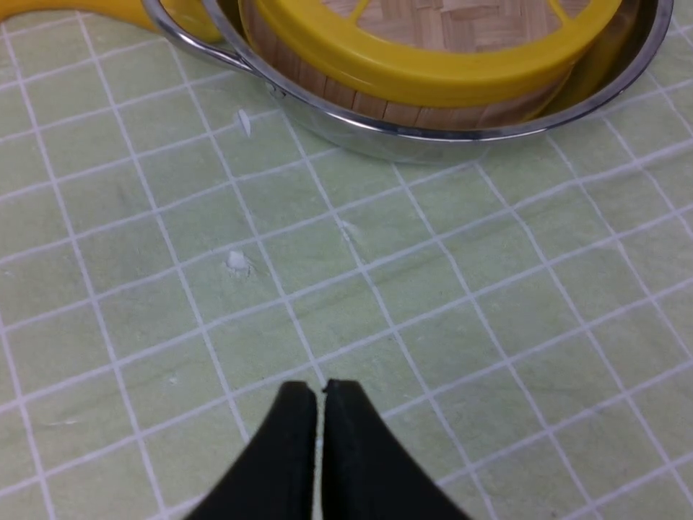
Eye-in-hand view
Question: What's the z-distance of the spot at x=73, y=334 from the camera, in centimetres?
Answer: 32.3 cm from the camera.

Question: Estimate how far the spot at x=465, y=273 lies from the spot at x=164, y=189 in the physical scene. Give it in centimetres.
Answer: About 17.5 cm, straight-line.

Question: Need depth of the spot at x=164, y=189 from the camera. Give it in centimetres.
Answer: About 36.5 cm.

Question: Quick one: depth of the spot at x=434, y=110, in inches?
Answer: 13.2 in, roughly.

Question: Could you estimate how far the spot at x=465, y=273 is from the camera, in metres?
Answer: 0.362 m, roughly.

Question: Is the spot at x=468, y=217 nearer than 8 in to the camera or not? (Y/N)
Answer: N.

